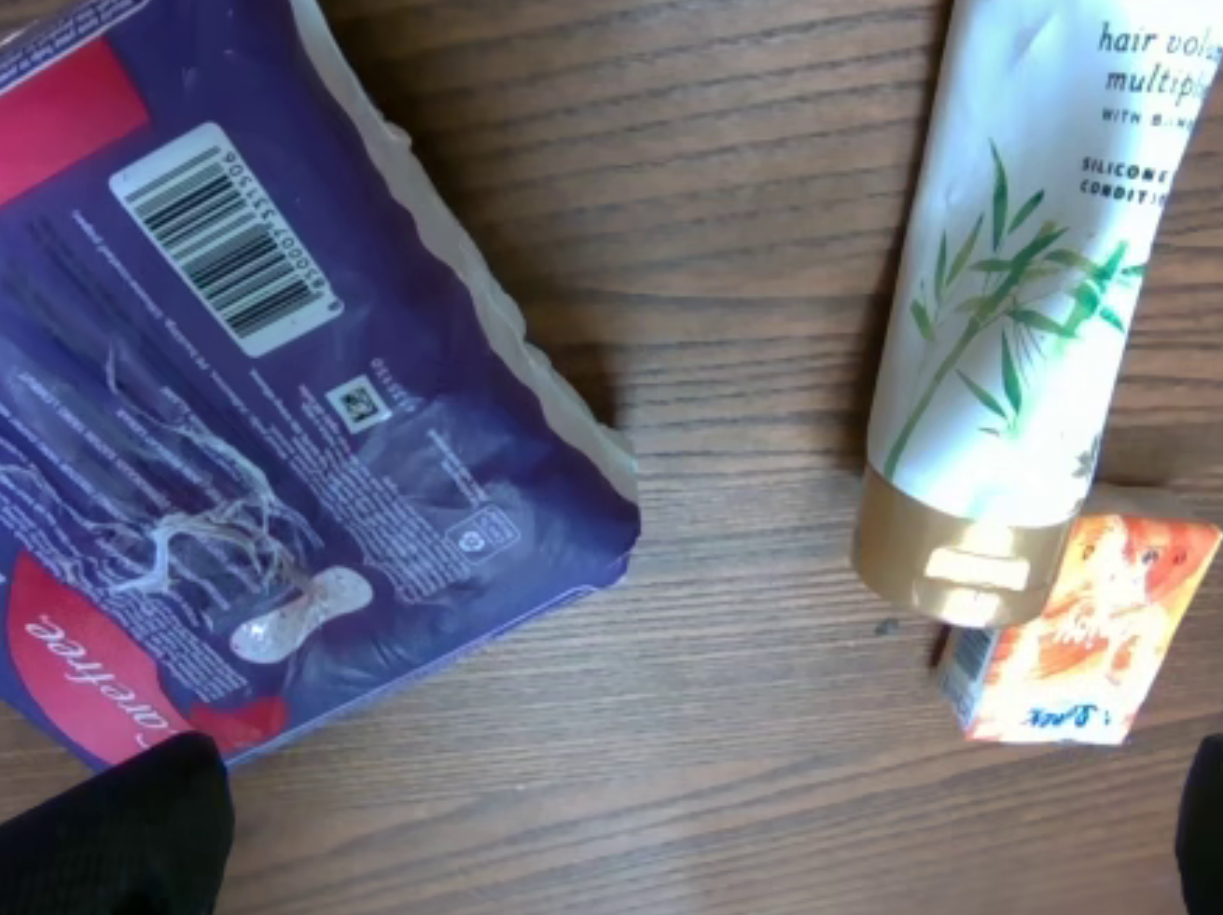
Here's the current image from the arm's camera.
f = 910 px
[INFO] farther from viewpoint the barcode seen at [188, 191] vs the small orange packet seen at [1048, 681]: The small orange packet.
